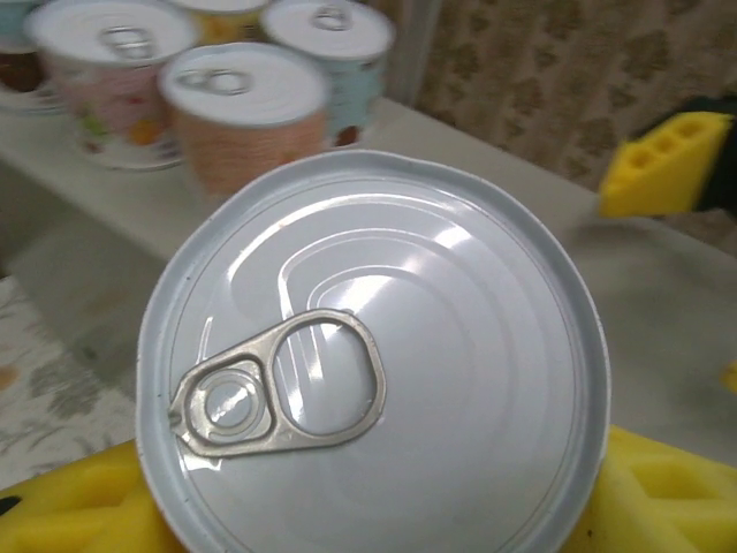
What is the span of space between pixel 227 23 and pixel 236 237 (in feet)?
0.758

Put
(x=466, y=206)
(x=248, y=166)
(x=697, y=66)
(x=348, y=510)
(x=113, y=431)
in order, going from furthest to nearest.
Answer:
(x=697, y=66) > (x=113, y=431) > (x=248, y=166) > (x=466, y=206) > (x=348, y=510)

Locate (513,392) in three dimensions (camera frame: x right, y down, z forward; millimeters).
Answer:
(23, 19, 75)

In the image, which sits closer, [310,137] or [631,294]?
[310,137]

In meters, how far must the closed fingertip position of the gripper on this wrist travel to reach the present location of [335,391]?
0.027

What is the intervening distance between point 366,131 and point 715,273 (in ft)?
0.759

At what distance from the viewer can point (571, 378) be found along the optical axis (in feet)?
0.249

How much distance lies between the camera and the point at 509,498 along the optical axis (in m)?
0.068

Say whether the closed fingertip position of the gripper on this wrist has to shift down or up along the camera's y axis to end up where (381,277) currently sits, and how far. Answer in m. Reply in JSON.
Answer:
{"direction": "up", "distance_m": 0.034}

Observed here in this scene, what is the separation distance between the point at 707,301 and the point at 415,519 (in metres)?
0.261

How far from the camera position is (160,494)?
6.3cm

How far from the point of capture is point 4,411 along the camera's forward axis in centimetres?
48.0

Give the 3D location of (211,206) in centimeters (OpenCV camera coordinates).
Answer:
(-8.2, -3.6, 22.8)

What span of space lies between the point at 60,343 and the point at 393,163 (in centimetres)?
59.7

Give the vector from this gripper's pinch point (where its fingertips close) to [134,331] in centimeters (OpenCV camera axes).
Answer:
(-17.2, 0.4, 22.5)

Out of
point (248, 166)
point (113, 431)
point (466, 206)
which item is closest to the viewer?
point (466, 206)

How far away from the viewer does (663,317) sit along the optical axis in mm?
238

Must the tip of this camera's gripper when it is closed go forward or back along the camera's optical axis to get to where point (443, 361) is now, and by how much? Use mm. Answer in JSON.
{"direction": "back", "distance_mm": 17}

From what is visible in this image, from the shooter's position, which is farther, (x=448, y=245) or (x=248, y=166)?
(x=248, y=166)

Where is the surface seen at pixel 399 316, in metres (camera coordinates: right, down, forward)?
(0.005, 0.007, 0.079)

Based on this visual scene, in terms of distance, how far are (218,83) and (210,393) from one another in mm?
180

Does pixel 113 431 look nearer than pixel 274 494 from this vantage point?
No

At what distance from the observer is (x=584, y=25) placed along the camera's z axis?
67.0 cm

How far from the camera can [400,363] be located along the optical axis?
0.248 ft

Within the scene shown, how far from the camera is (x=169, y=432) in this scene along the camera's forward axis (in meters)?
0.069

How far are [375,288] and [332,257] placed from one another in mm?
10

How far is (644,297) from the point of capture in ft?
0.805
